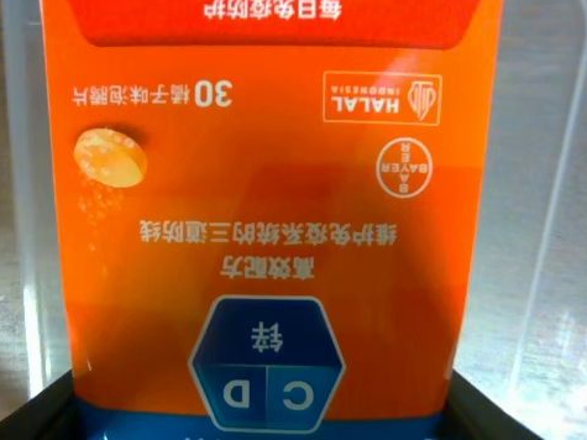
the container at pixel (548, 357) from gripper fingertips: 16.7 cm
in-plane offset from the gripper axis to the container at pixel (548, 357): right 14.0 cm, down 6.3 cm
